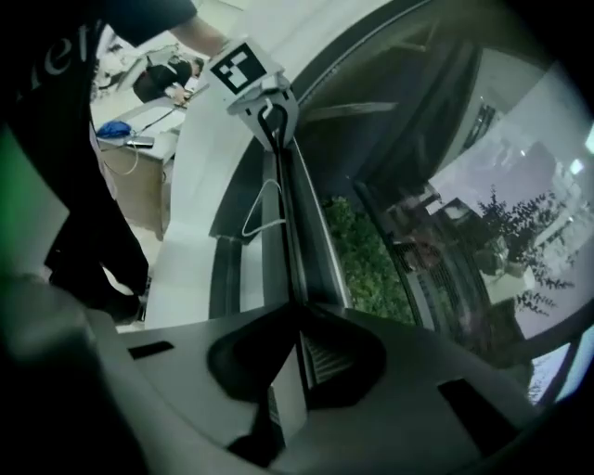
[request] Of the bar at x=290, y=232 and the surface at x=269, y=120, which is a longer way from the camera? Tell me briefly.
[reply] That would be the surface at x=269, y=120.
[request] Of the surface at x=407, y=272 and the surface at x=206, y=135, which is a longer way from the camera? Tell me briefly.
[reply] That would be the surface at x=206, y=135.
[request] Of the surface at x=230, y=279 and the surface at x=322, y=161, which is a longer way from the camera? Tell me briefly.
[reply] That would be the surface at x=230, y=279.
